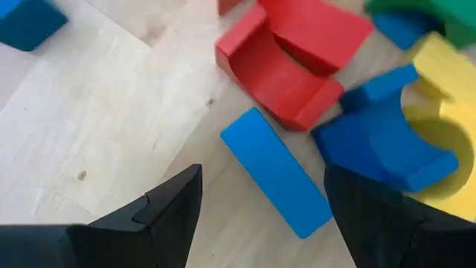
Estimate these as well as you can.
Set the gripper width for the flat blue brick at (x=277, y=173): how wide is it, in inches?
Around 0.9 in
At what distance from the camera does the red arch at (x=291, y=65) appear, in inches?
Around 5.0 in
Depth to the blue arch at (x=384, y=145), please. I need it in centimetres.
Around 13.3 cm
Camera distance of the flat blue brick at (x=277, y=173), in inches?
Around 4.9 in
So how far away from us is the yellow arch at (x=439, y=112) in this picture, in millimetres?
Around 120 mm
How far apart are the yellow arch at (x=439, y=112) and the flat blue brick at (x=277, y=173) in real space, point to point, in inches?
Around 3.4 in
